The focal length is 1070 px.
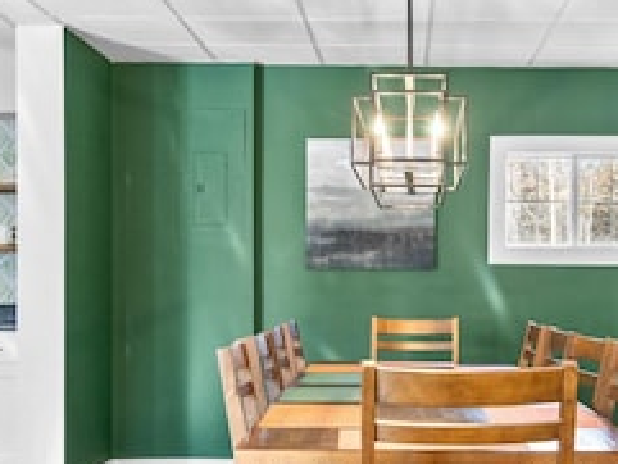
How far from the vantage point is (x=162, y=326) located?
6393 millimetres

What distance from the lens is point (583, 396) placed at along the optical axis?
243 inches

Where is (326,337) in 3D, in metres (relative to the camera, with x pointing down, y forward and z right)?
(0.63, 6.39, 0.11)

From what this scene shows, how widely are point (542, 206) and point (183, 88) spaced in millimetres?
2226

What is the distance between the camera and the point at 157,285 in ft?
21.0

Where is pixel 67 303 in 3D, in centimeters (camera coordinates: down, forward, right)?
(37, 560, -122)

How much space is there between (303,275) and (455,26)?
183 centimetres

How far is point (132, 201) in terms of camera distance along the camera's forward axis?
6.44 m

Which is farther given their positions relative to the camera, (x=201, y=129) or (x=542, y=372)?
(x=201, y=129)

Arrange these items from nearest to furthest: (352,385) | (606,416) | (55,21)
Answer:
(606,416), (352,385), (55,21)

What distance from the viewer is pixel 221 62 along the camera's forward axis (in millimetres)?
6359

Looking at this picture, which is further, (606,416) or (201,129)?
(201,129)

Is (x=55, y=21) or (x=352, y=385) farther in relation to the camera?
(x=55, y=21)

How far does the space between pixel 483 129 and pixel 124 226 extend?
7.21 feet

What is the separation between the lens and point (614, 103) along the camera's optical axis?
6286 millimetres

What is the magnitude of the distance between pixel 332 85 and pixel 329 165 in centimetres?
47

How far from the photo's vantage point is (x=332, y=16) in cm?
522

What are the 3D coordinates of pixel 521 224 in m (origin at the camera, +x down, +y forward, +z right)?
(-0.05, 6.32, 1.27)

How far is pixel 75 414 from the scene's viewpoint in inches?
225

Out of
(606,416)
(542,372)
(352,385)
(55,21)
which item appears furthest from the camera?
(55,21)

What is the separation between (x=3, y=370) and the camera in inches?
235

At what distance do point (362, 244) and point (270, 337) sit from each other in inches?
84.3

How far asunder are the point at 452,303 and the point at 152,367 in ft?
5.95
